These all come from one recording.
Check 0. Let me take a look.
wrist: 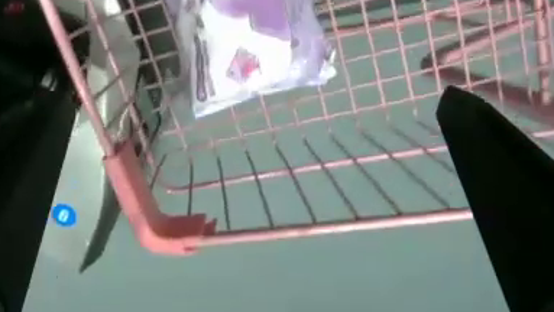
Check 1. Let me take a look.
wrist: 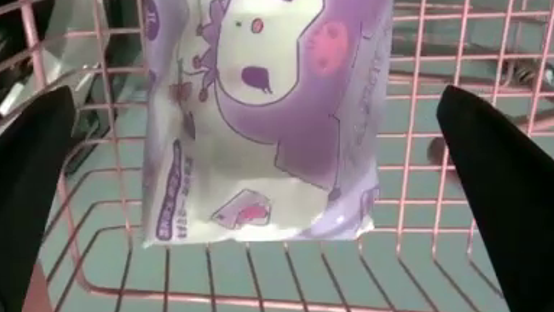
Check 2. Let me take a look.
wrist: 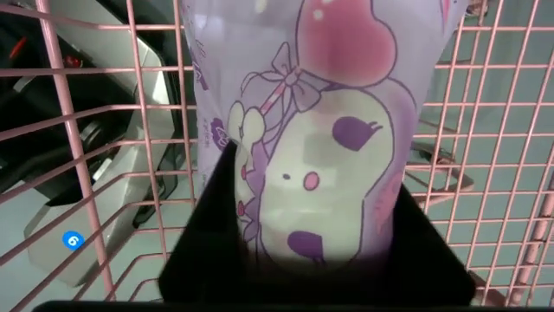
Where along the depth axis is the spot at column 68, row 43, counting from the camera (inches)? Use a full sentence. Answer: The spot at column 68, row 43 has a depth from the camera of 21.4 inches.
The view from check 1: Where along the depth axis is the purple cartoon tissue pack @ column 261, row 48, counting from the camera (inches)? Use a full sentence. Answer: Measured from the camera, the purple cartoon tissue pack @ column 261, row 48 is 5.4 inches away.
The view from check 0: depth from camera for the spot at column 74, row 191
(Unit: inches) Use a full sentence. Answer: By my estimate, the spot at column 74, row 191 is 34.0 inches from the camera.
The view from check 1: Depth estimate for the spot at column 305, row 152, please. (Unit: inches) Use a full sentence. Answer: The depth of the spot at column 305, row 152 is 6.2 inches.
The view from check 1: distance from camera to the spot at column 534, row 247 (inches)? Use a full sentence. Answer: Relative to the camera, the spot at column 534, row 247 sits at a depth of 3.9 inches.
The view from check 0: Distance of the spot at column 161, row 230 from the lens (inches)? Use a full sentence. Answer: Relative to the camera, the spot at column 161, row 230 sits at a depth of 12.2 inches.
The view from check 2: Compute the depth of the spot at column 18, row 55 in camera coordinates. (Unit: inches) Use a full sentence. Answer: The estimated depth of the spot at column 18, row 55 from the camera is 22.1 inches.
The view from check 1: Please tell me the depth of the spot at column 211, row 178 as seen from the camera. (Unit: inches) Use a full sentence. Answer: From where the picture was taken, the spot at column 211, row 178 is about 6.2 inches away.
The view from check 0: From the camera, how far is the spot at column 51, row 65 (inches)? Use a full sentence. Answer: The distance from the camera to the spot at column 51, row 65 is 32.4 inches.
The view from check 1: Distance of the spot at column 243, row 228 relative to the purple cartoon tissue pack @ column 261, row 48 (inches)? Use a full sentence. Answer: The purple cartoon tissue pack @ column 261, row 48 and the spot at column 243, row 228 are 2.8 inches apart.
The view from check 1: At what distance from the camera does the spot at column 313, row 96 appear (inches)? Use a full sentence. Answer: The spot at column 313, row 96 lies at roughly 5.8 inches from the camera.
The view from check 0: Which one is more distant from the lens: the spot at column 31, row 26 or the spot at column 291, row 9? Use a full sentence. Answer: Of the spot at column 31, row 26 and the spot at column 291, row 9, the more remote from the camera is the spot at column 31, row 26.
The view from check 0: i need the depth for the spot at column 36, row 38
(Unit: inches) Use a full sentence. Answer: Relative to the camera, the spot at column 36, row 38 sits at a depth of 31.5 inches.
